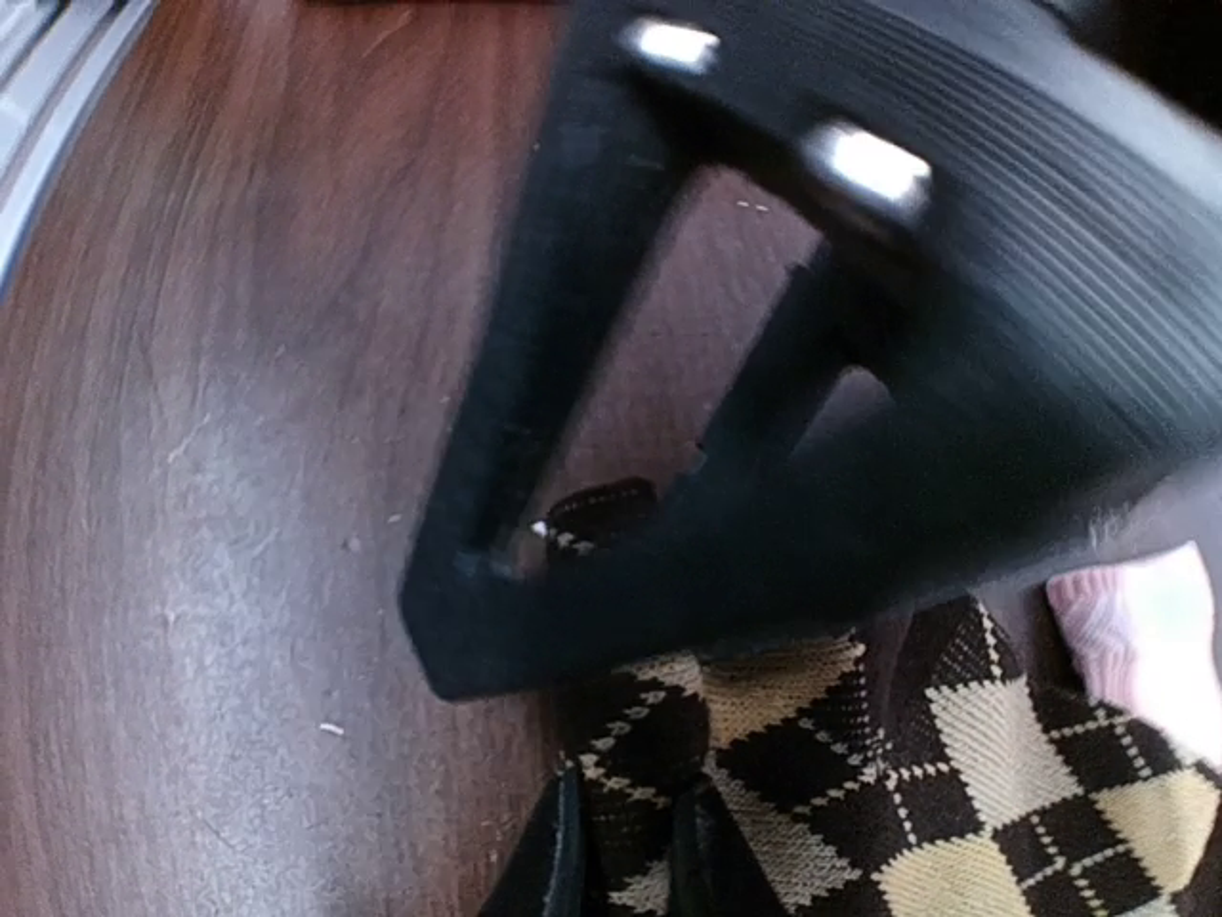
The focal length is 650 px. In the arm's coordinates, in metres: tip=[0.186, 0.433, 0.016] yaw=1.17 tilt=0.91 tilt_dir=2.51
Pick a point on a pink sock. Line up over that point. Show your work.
Pink sock: at (1135, 619)
Spot straight below the gripper: (631, 801)
Gap right in the picture ≈ 0.138 m
Gap up in the picture ≈ 0.025 m
Picture right, in the arm's axes = (cos(yaw), sin(yaw)) = (cos(1.17), sin(1.17)) = (0.390, 0.921)
Picture up, in the arm's axes = (-sin(yaw), cos(yaw)) = (-0.921, 0.390)
Move = gap right * picture right + gap up * picture up = 0.138 * (0.390, 0.921) + 0.025 * (-0.921, 0.390) = (0.031, 0.137) m
Target = tip + move = (0.186, 0.433) + (0.031, 0.137) = (0.217, 0.570) m
Length of the move = sqrt(0.031^2 + 0.137^2) = 0.140 m
Lined up to begin with (within 0.02 m)? 0.140 >= 0.02, so no
